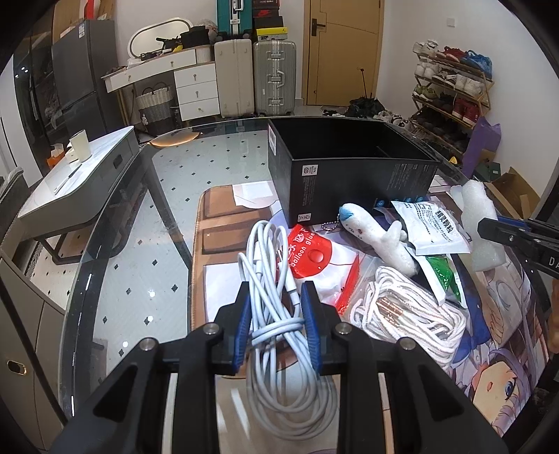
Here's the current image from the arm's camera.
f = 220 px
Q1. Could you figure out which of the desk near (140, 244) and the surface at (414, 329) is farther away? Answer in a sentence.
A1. That would be the desk near (140, 244).

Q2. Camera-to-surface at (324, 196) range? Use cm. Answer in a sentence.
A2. It's 18.9 centimetres away.

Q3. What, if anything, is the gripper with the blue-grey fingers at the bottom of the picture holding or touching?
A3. a bundled white cable

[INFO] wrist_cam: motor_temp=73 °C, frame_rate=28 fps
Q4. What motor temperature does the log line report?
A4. The log line reports a motor temperature of 73 °C.

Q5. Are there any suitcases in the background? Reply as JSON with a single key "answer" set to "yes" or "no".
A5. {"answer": "yes"}

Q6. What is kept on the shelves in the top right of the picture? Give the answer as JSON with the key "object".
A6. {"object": "shoes"}

